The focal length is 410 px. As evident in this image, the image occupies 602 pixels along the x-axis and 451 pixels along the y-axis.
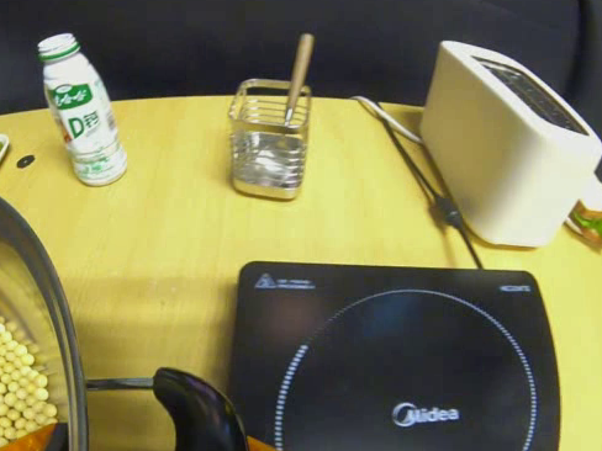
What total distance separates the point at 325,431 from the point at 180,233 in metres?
0.260

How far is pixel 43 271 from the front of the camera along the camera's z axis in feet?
0.354

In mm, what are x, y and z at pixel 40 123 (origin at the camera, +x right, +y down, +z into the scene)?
(-405, -204, 523)

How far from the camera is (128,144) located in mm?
492

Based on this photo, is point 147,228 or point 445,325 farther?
point 147,228

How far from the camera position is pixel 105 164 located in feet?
1.331

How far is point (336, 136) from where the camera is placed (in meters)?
0.538

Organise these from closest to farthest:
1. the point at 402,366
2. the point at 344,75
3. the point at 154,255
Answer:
1. the point at 402,366
2. the point at 154,255
3. the point at 344,75

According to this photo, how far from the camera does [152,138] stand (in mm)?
505

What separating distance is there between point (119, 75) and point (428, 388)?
71.2cm

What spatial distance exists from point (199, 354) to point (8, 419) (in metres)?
0.183

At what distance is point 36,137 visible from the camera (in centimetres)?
49.6

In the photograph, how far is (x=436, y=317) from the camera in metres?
0.293

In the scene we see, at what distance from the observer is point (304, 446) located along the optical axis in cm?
21.3

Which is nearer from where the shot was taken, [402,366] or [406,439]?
[406,439]

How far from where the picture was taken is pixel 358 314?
28.5 centimetres

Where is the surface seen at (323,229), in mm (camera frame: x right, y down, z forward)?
(24, 5, 412)

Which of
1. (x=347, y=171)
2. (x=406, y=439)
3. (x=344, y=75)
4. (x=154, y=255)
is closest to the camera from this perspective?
(x=406, y=439)

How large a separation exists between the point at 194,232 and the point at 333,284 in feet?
0.548

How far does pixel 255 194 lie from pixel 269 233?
58 millimetres

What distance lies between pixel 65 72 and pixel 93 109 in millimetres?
56

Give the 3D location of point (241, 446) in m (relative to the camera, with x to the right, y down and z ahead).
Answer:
(-0.012, 0.077, 0.105)

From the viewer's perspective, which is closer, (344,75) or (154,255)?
(154,255)
